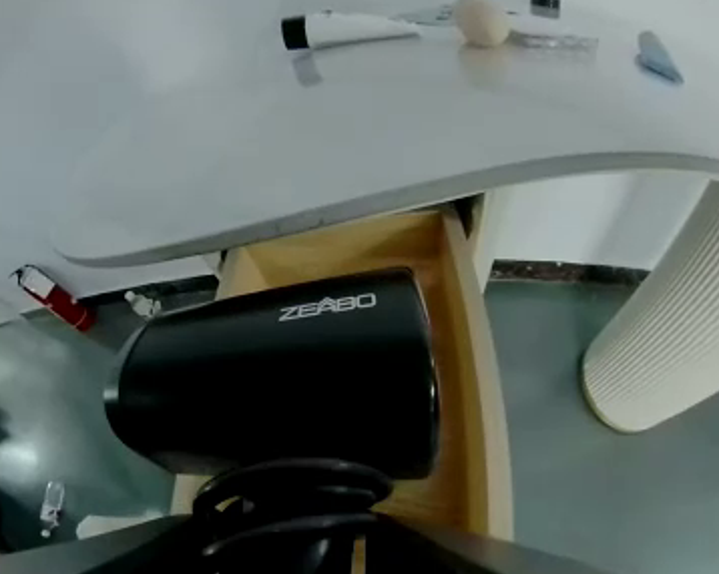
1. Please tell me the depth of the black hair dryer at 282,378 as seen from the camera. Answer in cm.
7.4 cm.
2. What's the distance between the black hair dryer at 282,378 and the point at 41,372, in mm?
1809 mm.
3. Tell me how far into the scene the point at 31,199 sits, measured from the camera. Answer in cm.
71.9 cm.
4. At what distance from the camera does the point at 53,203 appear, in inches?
29.6 in.
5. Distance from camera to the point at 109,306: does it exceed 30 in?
Yep.
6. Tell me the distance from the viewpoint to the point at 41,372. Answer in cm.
95.8 cm.
